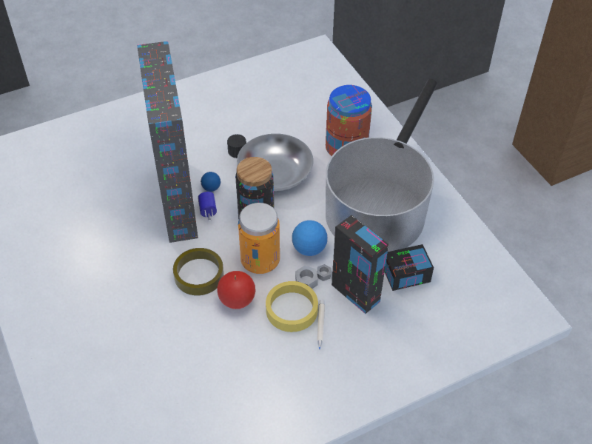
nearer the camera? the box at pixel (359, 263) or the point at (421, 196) Of the box at pixel (359, 263) and the point at (421, 196), the lower depth value goes to the box at pixel (359, 263).
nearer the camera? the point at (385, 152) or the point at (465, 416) Of the point at (385, 152) and the point at (465, 416), the lower depth value goes to the point at (385, 152).
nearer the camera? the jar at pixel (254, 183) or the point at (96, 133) Of the jar at pixel (254, 183) and the point at (96, 133), the lower depth value goes to the jar at pixel (254, 183).
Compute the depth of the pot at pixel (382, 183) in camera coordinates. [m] The camera sees the pot at pixel (382, 183) at a depth of 1.69 metres.
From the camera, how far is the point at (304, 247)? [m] The point at (304, 247) is at a depth of 1.53 metres.
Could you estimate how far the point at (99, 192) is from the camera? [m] The depth of the point at (99, 192) is 1.68 metres.
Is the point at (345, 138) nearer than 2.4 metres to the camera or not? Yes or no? Yes.
